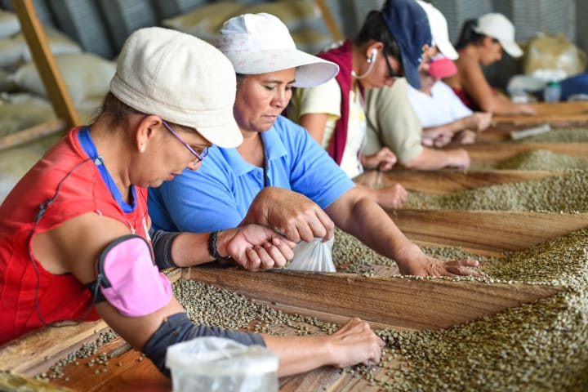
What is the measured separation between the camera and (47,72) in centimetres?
393

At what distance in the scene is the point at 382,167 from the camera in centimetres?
351

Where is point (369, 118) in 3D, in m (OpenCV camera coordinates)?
(0.41, -0.42, 3.56)

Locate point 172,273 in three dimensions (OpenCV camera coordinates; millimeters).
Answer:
(-358, 230, 1939)

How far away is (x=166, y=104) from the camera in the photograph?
1332 mm

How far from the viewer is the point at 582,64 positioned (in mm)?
5660

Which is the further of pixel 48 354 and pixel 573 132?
pixel 573 132

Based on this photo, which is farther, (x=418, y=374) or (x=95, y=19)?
(x=95, y=19)

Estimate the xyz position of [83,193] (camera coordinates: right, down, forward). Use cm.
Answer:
(-42, 0, 132)

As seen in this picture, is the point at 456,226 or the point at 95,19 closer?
the point at 456,226

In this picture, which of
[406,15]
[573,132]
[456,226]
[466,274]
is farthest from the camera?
[573,132]

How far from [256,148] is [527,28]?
4354 millimetres

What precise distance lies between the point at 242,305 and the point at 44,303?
573 millimetres

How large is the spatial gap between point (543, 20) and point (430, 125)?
2.03m

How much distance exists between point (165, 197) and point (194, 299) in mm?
382

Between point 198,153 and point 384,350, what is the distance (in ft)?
2.11

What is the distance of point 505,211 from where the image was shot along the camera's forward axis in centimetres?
250

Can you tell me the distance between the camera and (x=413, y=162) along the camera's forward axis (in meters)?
3.58

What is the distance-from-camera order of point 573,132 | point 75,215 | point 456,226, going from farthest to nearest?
1. point 573,132
2. point 456,226
3. point 75,215

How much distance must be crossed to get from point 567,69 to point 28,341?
206 inches

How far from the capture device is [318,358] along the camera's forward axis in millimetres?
1414

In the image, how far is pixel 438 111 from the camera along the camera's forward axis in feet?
14.6

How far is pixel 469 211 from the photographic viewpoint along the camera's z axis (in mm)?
2381
